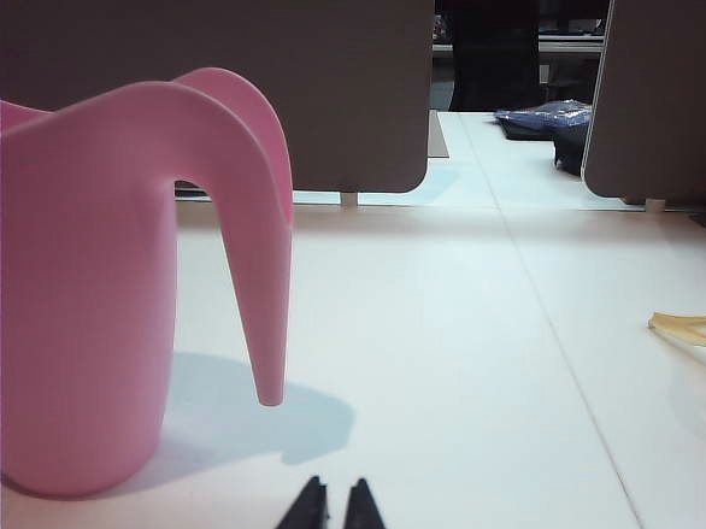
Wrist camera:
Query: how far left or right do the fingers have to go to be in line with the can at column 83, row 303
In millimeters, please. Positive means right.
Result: -131
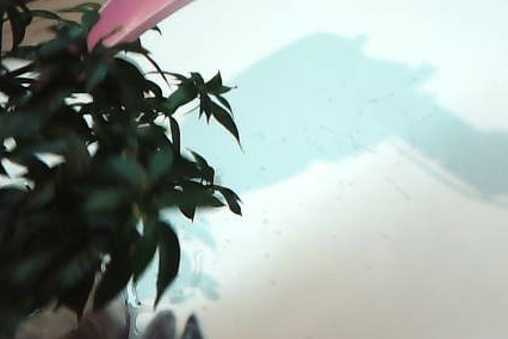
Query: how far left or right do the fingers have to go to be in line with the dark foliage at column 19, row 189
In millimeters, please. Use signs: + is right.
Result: -75
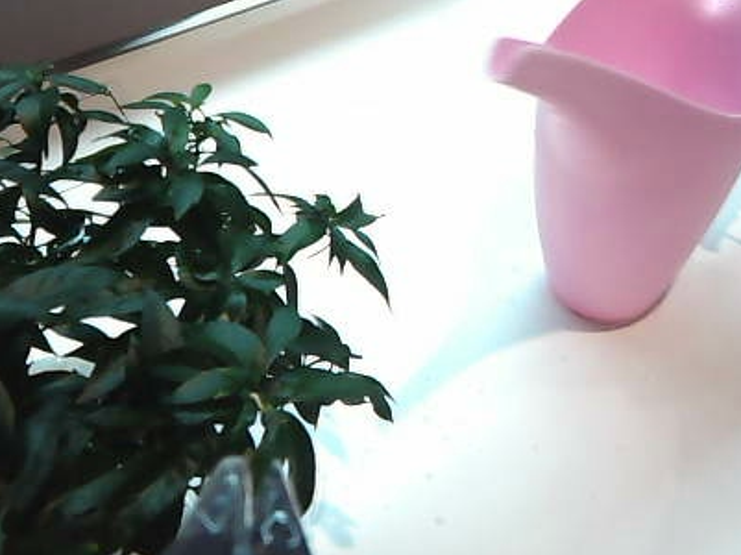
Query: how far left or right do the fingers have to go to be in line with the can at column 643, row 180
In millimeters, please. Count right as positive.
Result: +165
